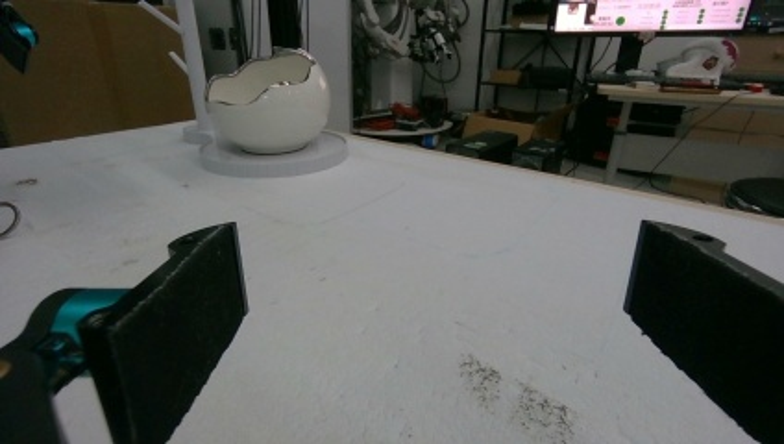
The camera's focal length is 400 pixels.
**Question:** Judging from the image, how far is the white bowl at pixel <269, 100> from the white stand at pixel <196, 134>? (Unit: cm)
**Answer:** About 20.3 cm.

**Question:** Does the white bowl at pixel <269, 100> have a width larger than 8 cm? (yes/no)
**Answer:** Yes.

